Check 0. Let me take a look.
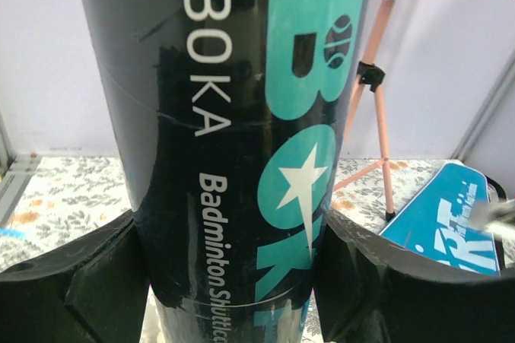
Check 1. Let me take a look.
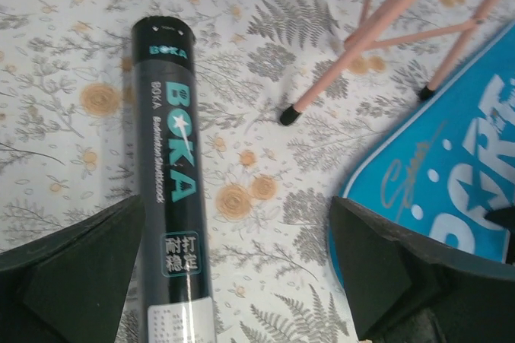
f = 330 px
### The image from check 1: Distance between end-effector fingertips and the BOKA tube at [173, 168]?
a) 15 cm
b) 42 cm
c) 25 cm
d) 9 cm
a

